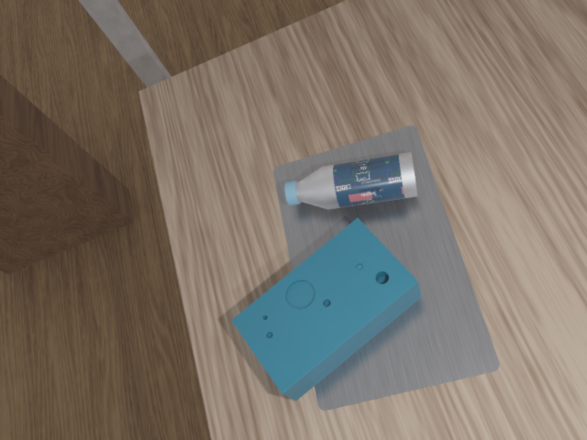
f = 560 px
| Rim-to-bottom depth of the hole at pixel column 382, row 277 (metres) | 0.016 m |
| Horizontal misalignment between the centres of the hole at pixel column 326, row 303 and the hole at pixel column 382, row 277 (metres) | 0.066 m |
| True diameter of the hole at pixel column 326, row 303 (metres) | 0.009 m |
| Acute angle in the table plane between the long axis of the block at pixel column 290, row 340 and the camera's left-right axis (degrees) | 36° |
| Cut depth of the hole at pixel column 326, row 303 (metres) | 0.006 m |
